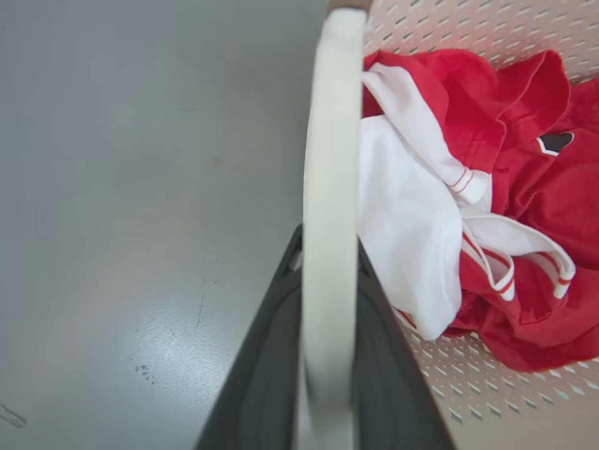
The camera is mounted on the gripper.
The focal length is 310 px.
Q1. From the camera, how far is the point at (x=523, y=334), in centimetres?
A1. Roughly 16.8 centimetres.

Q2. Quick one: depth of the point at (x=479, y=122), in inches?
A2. Roughly 7.0 inches.

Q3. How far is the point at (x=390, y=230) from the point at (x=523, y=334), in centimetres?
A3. Roughly 10.1 centimetres.

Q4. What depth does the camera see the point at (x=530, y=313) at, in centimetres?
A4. Roughly 16.6 centimetres.

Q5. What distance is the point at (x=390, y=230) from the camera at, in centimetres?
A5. Roughly 16.0 centimetres.

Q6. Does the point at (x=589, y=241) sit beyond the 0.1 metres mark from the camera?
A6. Yes.

